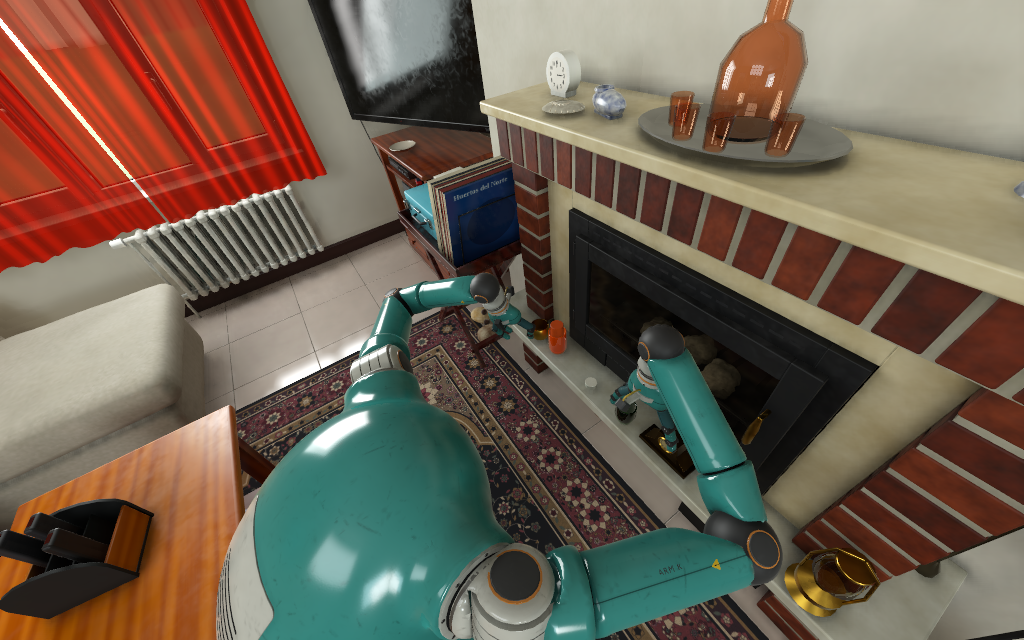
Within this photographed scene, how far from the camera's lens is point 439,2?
4.892 ft

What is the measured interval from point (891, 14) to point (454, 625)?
98.6cm

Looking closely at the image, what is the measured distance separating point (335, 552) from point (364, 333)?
67.95 inches

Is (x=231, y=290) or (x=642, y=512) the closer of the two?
(x=642, y=512)

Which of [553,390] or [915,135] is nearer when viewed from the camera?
[915,135]

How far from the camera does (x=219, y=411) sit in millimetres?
1151

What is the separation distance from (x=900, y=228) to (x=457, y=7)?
1673 millimetres

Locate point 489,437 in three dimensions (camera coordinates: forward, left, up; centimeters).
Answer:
(151.0, 9.1, -47.6)

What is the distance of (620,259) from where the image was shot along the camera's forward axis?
0.895 metres

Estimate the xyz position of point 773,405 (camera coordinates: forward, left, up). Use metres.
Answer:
(0.704, -0.494, -0.161)

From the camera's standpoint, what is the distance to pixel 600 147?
704 millimetres

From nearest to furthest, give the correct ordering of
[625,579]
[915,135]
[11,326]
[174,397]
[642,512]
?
[625,579] → [915,135] → [642,512] → [174,397] → [11,326]

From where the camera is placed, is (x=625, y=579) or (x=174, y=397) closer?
(x=625, y=579)

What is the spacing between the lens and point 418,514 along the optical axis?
1.560ft

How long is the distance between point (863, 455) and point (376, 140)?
239.2 cm

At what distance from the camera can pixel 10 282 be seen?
1849mm

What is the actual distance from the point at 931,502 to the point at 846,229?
44.6cm

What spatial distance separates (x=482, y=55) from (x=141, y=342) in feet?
5.711

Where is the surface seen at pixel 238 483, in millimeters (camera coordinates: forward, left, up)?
(979, 718, -430)

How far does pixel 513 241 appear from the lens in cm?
138.9

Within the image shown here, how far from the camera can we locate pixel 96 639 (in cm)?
75.8

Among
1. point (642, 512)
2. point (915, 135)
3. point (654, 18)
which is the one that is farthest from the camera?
point (642, 512)

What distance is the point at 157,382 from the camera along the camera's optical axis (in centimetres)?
136.1
